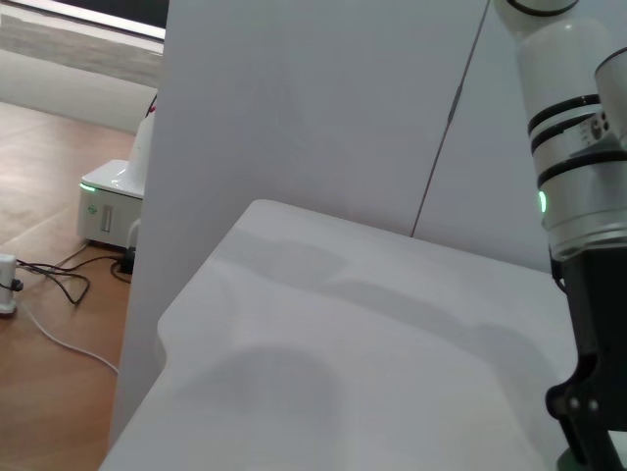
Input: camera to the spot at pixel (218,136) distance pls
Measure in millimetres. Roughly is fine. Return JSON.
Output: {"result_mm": 832}
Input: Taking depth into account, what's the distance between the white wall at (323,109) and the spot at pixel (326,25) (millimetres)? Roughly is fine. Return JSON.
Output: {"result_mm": 105}
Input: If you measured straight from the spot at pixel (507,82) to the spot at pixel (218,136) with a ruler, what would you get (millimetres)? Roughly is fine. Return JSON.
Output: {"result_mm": 389}
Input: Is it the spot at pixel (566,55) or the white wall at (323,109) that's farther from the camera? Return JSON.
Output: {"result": "white wall at (323,109)"}
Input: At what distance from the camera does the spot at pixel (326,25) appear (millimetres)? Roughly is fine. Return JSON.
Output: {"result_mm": 751}
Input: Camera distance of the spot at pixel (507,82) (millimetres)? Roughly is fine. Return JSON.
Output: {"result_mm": 748}
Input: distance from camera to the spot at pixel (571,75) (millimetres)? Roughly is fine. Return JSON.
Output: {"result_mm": 378}
